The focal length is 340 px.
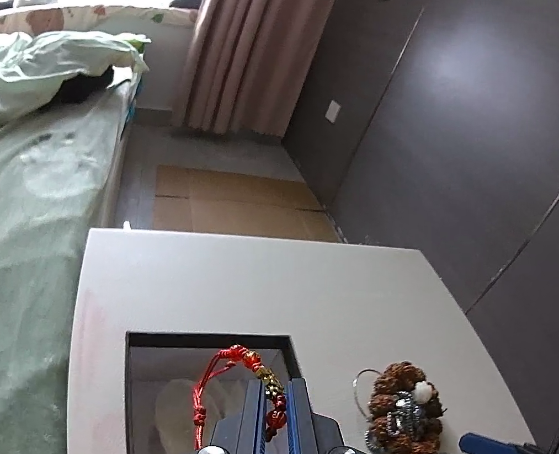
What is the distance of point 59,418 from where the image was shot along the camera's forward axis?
0.166 meters

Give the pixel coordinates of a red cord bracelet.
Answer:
[216,381]

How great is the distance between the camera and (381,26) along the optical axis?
3.764ft

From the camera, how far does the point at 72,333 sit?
0.732ft

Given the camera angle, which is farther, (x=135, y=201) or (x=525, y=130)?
(x=135, y=201)

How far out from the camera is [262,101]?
1.676 meters

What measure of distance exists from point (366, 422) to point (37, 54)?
0.886m

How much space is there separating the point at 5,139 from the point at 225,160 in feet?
3.870

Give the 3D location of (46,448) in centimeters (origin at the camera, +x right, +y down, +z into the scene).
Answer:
(-15.1, 13.1, 14.3)

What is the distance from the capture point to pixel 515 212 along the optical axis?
25.46 inches

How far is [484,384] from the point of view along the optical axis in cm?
29.9

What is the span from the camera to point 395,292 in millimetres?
383

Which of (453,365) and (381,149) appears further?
(381,149)

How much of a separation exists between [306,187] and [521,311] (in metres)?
1.121

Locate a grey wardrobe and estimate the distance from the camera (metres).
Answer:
(520, 138), 0.642 metres

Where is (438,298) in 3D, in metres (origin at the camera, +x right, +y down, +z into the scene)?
(0.207, 0.085, 0.399)

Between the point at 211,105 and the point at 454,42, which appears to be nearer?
the point at 454,42

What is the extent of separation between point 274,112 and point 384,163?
833mm

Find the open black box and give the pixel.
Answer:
(211, 340)

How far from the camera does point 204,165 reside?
4.825ft
